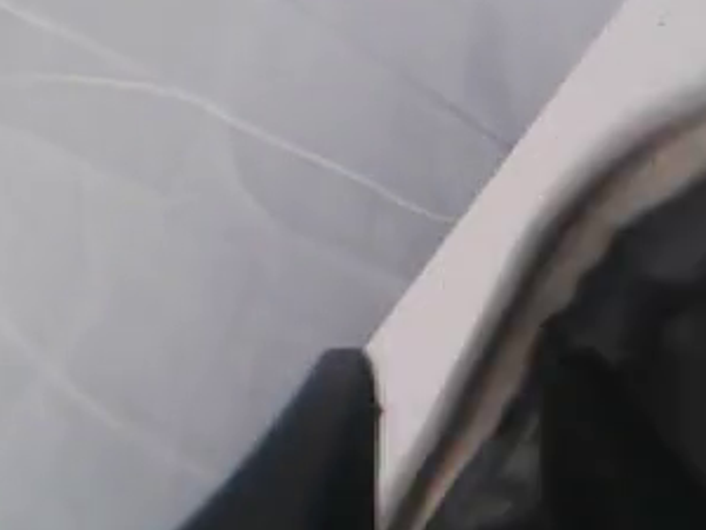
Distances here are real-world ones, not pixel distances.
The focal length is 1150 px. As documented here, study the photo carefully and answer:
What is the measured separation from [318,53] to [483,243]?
121mm

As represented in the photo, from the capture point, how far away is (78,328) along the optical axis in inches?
20.43

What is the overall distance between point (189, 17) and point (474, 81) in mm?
142

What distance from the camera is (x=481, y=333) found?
16.42 inches

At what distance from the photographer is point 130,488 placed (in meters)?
0.096

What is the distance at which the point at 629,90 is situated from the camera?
0.411 meters

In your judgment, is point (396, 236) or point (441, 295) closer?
point (441, 295)

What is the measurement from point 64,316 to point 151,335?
0.041m

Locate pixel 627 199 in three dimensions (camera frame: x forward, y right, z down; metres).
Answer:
(0.385, 0.092, -0.022)

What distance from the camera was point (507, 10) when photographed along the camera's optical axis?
523mm

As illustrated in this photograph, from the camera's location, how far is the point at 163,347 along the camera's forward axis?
54.2 cm

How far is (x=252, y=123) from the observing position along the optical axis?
1.657ft

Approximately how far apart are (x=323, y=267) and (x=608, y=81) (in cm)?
18.6

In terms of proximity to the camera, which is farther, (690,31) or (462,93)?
(462,93)

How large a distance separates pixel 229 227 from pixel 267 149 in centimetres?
4.0

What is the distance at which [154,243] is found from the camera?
51.4 centimetres

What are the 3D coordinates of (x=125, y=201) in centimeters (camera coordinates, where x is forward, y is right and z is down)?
(50.0, -9.6, -2.7)

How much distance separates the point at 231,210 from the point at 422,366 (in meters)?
0.131

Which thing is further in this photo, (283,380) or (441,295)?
(283,380)

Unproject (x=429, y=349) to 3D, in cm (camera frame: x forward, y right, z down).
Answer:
(44.0, 2.9, 3.2)

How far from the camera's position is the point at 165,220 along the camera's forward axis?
511mm
